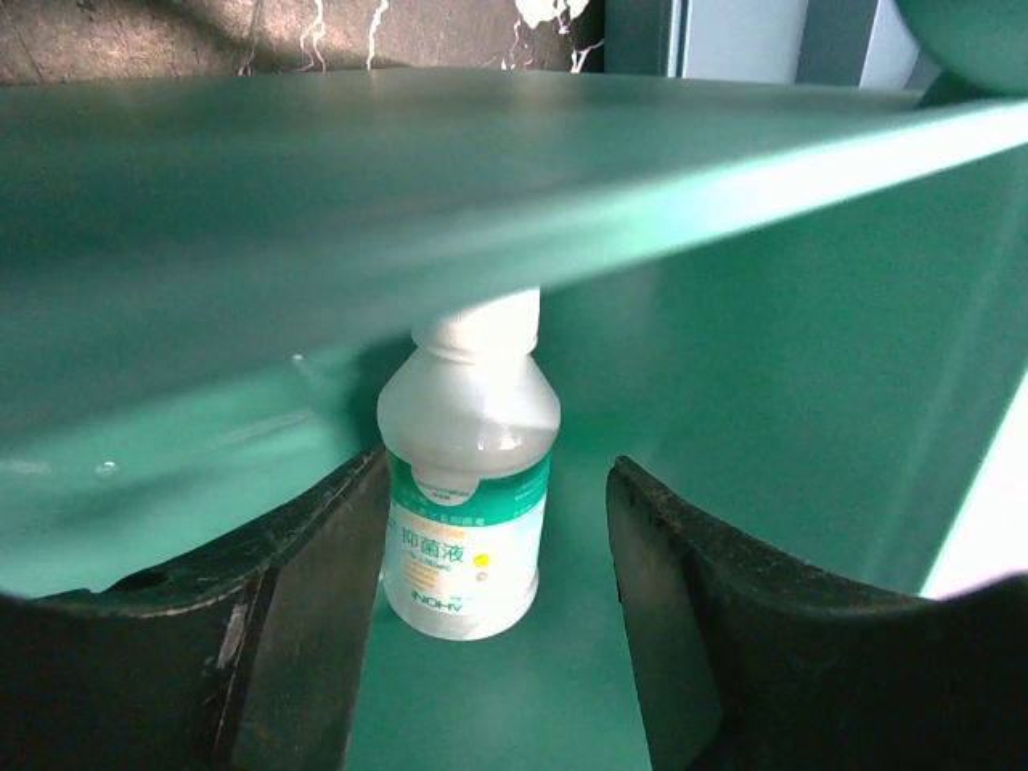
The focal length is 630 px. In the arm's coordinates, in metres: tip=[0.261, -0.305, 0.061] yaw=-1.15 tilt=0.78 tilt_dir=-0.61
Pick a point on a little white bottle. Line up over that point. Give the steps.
Little white bottle: at (468, 514)
Spot straight below the gripper: (494, 470)
Gap right in the picture ≈ -0.007 m
Gap up in the picture ≈ -0.009 m
Picture right, in the arm's axes = (cos(yaw), sin(yaw)) = (cos(-1.15), sin(-1.15)) = (0.408, -0.913)
Picture up, in the arm's axes = (-sin(yaw), cos(yaw)) = (0.913, 0.408)
Move = gap right · picture right + gap up · picture up = -0.007 · (0.408, -0.913) + (-0.009) · (0.913, 0.408) = (-0.011, 0.003) m
New position = tip + move = (0.261, -0.305) + (-0.011, 0.003) = (0.250, -0.302) m
Length of the move = √((-0.011)² + 0.003²) = 0.011 m
Lined up already (within 0.02 m)? 0.011 < 0.02, so yes
